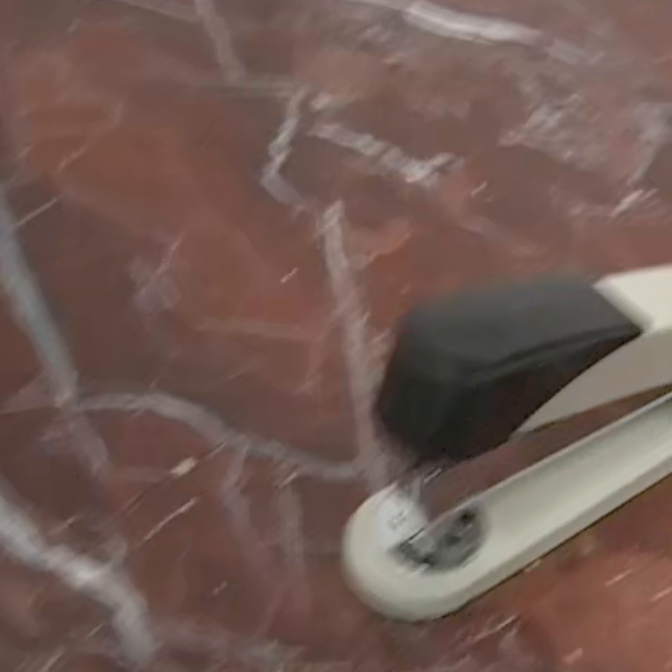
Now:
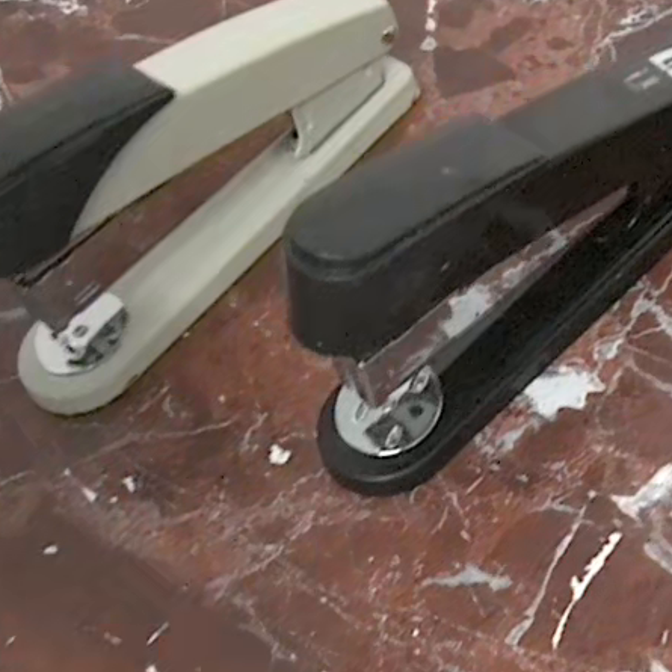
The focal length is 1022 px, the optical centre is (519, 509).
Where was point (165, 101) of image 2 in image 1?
[635, 334]
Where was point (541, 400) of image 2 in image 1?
out of view
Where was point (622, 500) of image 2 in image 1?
out of view
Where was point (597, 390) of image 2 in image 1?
out of view
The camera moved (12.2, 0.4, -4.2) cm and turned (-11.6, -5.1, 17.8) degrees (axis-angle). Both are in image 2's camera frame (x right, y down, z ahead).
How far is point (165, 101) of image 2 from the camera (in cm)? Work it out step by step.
Same point in image 1: (635, 334)
Lens distortion: small, but non-square pixels can throw off triangulation
Depth: about 27.0 cm
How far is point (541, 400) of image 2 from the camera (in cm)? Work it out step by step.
Same point in image 1: out of view, so can't triangulate
Depth: about 27.6 cm
